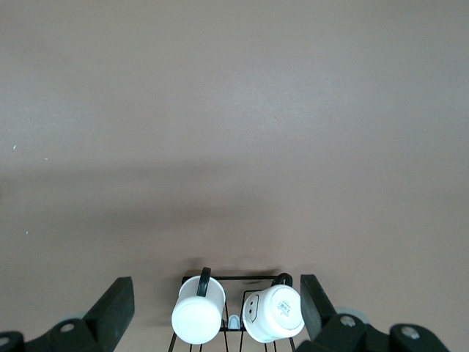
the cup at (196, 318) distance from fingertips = 34.9 centimeters
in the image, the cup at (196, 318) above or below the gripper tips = below
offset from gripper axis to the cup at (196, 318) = left 5.3 centimeters, then down 20.6 centimeters
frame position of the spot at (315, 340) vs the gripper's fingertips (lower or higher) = lower
